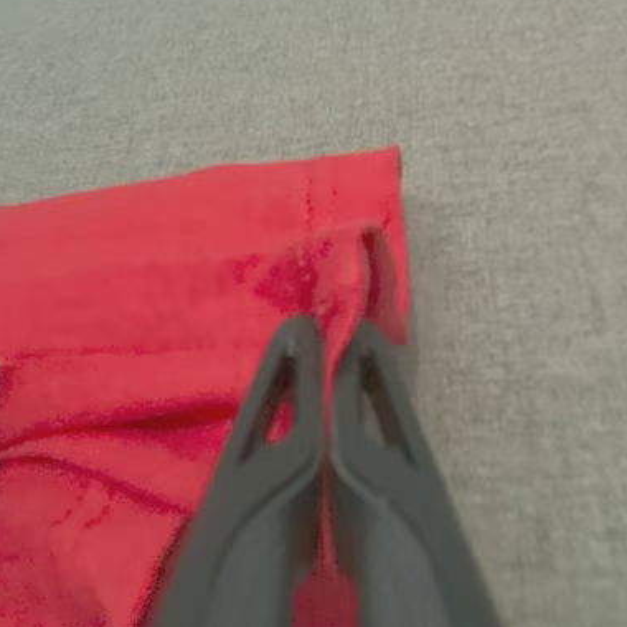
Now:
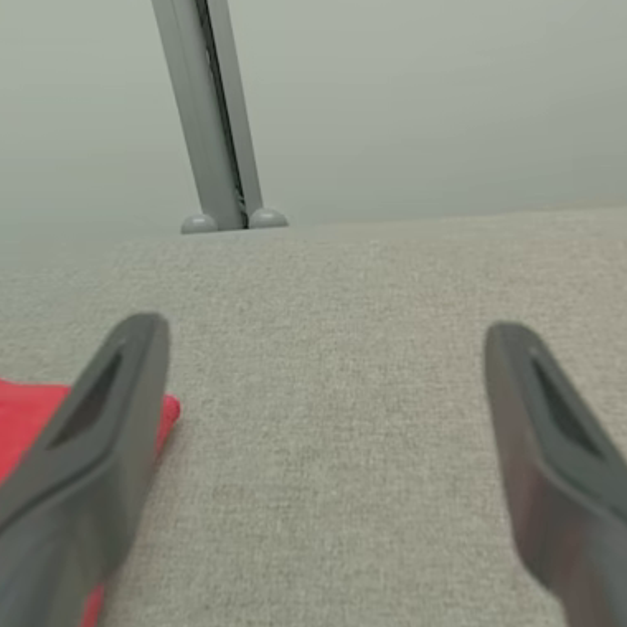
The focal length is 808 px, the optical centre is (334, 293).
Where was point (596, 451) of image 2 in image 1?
on the gripper
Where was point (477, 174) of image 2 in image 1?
out of view
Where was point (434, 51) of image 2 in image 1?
out of view
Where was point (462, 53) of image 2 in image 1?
out of view
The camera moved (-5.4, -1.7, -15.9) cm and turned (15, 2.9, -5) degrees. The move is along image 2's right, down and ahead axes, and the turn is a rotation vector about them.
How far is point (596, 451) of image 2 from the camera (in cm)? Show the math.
Same point in image 1: it moves with the camera, so can't triangulate
Depth by eye ~ 8.5 cm
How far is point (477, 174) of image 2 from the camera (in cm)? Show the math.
Same point in image 1: out of view, so can't triangulate
Depth by eye ~ 75.5 cm
